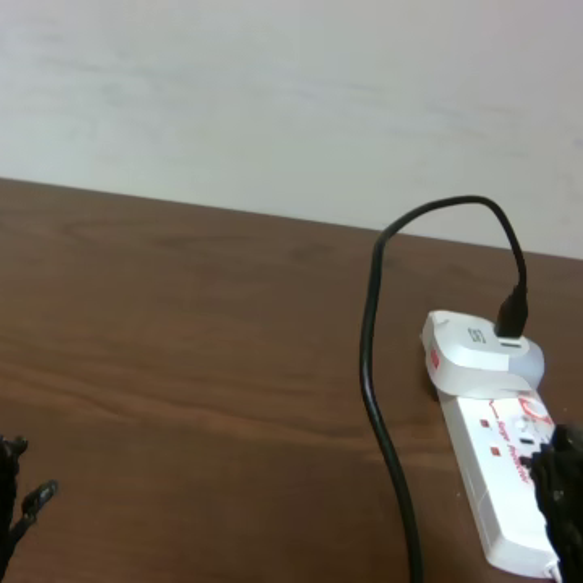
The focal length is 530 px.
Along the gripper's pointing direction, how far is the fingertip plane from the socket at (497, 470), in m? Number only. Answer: 0.151
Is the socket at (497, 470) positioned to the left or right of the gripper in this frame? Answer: right
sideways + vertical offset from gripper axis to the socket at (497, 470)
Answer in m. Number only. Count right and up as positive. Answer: (0.127, -0.141)
